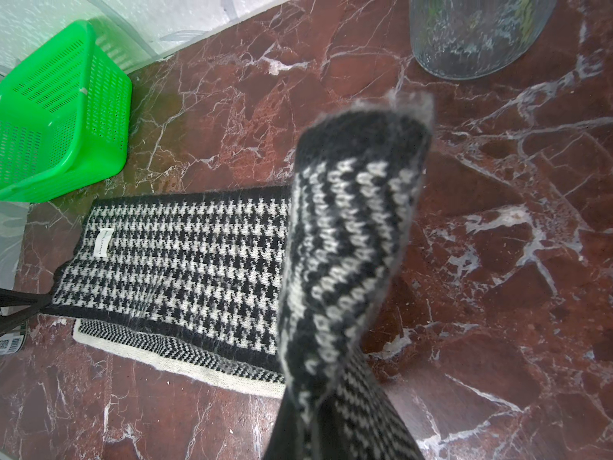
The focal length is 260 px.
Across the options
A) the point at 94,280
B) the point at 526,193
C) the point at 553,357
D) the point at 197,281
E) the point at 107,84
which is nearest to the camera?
the point at 553,357

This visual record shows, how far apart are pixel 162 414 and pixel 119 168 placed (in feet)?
1.28

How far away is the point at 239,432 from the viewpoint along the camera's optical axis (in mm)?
307

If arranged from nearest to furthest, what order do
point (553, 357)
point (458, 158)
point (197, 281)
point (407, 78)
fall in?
point (553, 357) < point (458, 158) < point (407, 78) < point (197, 281)

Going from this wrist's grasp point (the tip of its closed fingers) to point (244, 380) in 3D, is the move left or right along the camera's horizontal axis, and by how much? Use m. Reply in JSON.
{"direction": "left", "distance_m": 0.075}

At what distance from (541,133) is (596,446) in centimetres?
23.9

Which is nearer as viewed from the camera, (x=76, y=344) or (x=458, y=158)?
(x=458, y=158)

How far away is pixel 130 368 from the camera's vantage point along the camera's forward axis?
0.40 m

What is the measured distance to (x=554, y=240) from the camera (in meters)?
0.22

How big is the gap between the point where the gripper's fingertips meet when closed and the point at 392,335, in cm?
19.4

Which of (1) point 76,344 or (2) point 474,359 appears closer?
(2) point 474,359

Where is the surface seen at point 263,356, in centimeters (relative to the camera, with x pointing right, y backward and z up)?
(-4.8, -28.3, -13.0)

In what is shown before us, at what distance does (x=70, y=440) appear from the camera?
0.42 meters

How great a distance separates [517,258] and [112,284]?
527mm

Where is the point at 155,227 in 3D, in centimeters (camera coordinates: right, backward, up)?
(-22.6, -38.6, 0.4)

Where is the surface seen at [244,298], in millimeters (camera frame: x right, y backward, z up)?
(-76, -311, -77)

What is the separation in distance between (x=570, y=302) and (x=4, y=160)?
0.96m

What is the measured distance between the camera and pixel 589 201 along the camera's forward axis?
0.22 metres

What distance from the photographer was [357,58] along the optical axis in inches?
12.93

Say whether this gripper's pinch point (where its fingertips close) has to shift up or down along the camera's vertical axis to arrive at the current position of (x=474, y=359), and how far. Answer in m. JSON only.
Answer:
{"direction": "down", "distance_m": 0.057}

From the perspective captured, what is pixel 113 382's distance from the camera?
0.41 metres

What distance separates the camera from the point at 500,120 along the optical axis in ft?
0.84

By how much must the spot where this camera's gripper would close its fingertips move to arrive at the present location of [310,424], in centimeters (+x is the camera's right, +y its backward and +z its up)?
(0.1, 2.8, 0.4)

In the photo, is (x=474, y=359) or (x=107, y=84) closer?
(x=474, y=359)

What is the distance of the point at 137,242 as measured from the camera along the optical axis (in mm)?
398

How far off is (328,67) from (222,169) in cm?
19.9

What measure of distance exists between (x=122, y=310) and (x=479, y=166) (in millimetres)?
492
